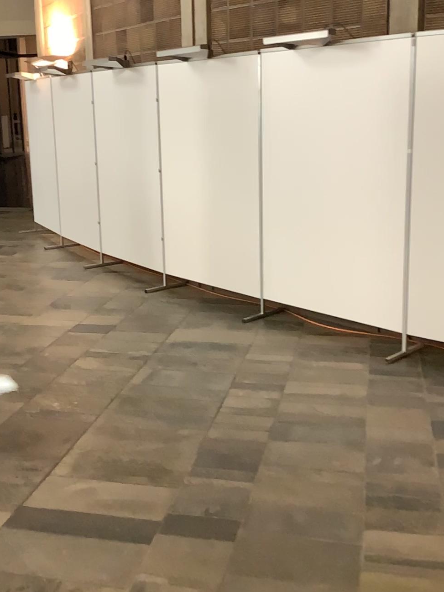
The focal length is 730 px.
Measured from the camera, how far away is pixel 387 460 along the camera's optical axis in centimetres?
334

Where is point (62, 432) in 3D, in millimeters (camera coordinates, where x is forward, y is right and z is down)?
(3640, -786, 672)

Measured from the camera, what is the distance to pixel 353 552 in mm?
2695

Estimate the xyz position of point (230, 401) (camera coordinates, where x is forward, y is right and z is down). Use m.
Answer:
(3.99, 0.04, 0.57)

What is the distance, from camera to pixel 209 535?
2.81m

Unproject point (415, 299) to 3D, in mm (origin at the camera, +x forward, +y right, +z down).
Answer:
(4569, 1195, 18)

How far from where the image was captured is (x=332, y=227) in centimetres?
487

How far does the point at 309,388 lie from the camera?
4.15m

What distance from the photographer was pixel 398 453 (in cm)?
340

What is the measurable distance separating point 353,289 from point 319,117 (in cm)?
116

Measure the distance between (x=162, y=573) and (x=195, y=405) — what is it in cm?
141

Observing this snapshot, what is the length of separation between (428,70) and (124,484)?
9.29ft

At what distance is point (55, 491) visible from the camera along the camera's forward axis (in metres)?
3.12

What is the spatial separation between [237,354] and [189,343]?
1.24ft

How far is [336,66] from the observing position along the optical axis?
459 cm

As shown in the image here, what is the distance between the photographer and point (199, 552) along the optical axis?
271 centimetres
